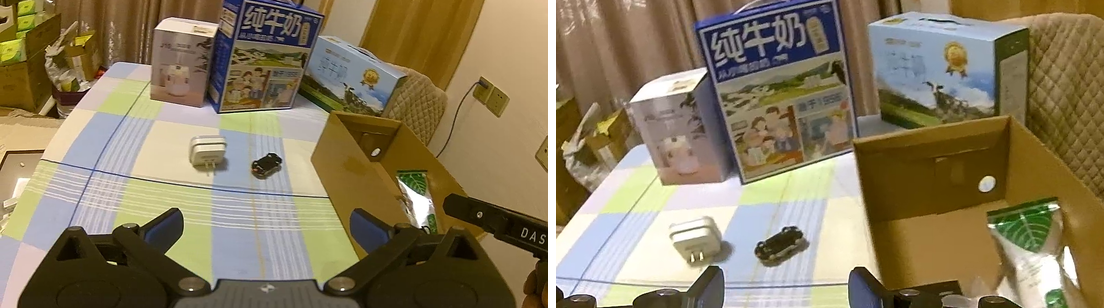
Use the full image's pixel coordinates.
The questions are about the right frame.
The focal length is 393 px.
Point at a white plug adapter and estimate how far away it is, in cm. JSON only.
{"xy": [694, 236], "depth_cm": 49.0}
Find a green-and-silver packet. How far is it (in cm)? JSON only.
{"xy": [1034, 254], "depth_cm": 30.0}
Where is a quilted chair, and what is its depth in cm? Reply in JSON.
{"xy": [1092, 113], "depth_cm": 63.2}
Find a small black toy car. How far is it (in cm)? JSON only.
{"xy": [779, 243], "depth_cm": 49.5}
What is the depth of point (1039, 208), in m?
0.334
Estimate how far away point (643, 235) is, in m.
0.601
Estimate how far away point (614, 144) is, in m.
1.228
